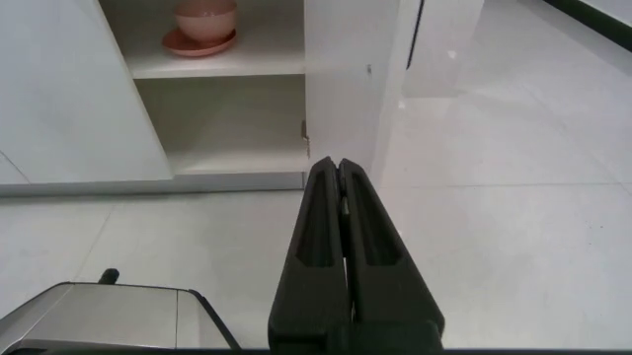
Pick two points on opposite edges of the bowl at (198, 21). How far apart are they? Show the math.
Real size ≈ 12.5 cm
Opposite edges: (177, 21), (235, 21)
Size in the image = 235 - 177 = 58 px
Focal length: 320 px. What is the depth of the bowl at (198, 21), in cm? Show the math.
Depth = focal length * real size / size in the image = 320 * 12.5 / 58 = 69.0 cm
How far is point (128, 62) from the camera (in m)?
0.696
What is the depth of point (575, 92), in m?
1.355
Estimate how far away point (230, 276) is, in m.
0.794
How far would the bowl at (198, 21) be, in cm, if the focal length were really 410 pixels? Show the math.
Depth = focal length * real size / size in the image = 410 * 12.5 / 58 = 88.4 cm
